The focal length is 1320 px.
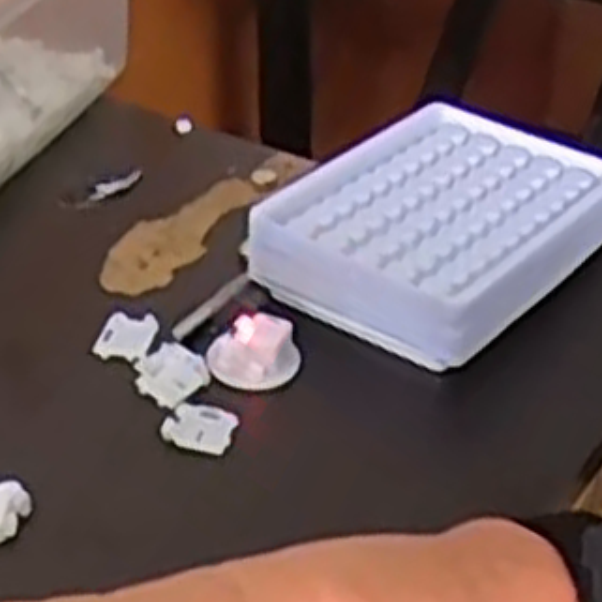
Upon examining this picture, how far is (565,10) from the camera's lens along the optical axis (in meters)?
0.89

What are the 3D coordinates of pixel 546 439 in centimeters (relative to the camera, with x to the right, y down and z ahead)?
(11.4, 6.5, 61.6)

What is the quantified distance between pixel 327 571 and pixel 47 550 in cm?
18.9

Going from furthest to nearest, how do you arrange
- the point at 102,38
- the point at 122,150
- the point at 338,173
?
the point at 102,38 > the point at 122,150 > the point at 338,173

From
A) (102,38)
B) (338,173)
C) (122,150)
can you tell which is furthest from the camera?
(102,38)

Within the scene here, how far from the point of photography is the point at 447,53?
3.373ft

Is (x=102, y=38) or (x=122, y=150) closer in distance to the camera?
(x=122, y=150)

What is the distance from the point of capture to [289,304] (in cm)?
51.1

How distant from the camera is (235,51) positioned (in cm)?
98.2

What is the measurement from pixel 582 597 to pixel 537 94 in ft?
2.62

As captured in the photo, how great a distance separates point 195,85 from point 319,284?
0.56m

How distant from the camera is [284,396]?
0.48 metres

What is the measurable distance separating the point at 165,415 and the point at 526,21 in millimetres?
574

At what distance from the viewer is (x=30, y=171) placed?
613mm

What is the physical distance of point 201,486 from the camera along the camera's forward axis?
437 mm

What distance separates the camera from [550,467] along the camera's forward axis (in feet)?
2.04

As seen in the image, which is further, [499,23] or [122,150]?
[499,23]

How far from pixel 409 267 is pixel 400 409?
5.4 cm

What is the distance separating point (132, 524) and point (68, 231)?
0.17m

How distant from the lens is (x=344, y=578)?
0.808 ft

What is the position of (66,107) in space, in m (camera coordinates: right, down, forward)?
(-0.114, -0.094, 0.641)

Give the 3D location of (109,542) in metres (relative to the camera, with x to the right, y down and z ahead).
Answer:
(-0.060, 0.076, 0.418)
